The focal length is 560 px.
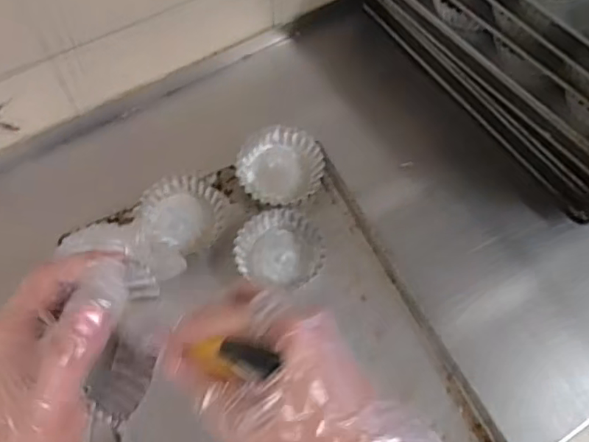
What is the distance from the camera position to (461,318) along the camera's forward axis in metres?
0.64

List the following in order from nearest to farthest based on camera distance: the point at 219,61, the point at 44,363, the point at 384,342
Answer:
the point at 44,363 → the point at 384,342 → the point at 219,61

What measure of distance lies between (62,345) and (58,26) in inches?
18.92

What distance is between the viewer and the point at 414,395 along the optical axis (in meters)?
0.56

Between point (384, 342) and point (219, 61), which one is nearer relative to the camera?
point (384, 342)

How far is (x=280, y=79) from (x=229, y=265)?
33.4cm

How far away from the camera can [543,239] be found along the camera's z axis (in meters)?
0.67

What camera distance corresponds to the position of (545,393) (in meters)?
0.58

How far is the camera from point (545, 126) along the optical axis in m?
0.66

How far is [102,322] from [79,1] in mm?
493

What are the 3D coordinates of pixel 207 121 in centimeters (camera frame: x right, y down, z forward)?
(-12.7, -14.4, 80.5)

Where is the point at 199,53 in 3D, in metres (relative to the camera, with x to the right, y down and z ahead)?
(-0.134, -0.235, 0.775)

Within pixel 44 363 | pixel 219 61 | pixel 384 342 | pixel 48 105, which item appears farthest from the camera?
pixel 219 61

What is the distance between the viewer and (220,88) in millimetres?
806

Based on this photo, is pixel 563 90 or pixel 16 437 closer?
pixel 16 437

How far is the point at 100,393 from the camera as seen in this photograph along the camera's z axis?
0.36m

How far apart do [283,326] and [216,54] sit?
23.44 inches

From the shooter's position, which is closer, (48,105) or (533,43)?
(533,43)

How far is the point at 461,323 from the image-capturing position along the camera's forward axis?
0.63 metres

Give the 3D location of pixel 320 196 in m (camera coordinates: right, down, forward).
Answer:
(0.031, -0.029, 0.666)

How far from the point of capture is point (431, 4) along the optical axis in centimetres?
71.2

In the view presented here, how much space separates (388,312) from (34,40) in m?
0.50

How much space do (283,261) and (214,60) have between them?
1.094 ft
